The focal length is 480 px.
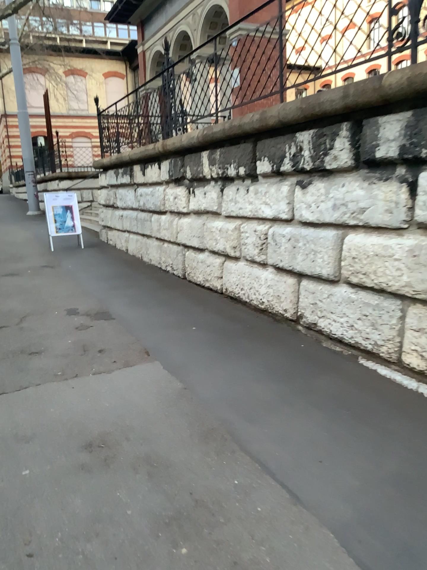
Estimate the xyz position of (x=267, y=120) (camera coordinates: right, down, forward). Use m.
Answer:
(0.51, -1.49, 4.49)

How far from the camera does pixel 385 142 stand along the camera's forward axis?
330 cm

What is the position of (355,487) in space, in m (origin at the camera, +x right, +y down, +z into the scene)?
(0.66, 0.96, 2.20)

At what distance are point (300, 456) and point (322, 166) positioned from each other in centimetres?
242

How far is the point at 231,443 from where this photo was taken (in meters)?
2.60

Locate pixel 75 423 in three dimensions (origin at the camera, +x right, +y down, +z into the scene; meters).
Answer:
(-0.82, 0.86, 2.86)

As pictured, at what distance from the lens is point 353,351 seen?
3.72 metres

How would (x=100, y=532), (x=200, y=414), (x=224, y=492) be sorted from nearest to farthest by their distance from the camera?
(x=100, y=532) → (x=224, y=492) → (x=200, y=414)

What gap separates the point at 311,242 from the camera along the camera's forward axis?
4.08 metres

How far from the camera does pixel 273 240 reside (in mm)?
4609

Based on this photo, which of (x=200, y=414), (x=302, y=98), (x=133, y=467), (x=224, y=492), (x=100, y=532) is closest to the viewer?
(x=100, y=532)

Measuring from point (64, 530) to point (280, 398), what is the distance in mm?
1550

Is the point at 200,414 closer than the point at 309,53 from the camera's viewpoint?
Yes

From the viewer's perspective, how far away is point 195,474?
2.35m

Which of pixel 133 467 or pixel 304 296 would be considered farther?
pixel 304 296

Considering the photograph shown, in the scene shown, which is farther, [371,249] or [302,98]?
[302,98]

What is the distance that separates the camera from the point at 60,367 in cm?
372

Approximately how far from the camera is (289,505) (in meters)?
2.11

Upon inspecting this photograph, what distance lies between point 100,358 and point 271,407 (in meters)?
1.57

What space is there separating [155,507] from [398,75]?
9.32 ft

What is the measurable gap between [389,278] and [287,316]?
134 cm

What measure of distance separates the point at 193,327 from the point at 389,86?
8.58 feet

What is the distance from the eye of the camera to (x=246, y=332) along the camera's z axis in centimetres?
438
